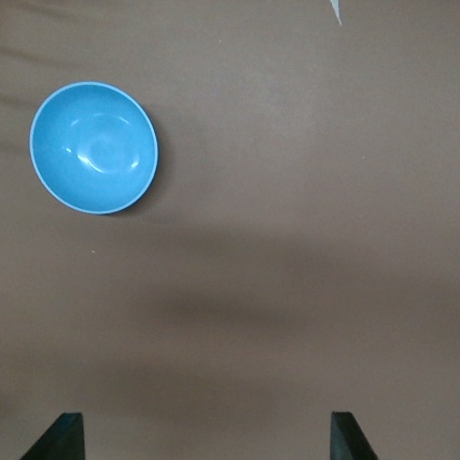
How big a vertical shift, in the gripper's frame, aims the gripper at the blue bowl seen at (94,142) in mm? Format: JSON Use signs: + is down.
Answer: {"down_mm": -171}
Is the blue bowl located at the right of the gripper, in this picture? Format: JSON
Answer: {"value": false}
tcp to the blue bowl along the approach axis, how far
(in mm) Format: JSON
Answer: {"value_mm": 324}
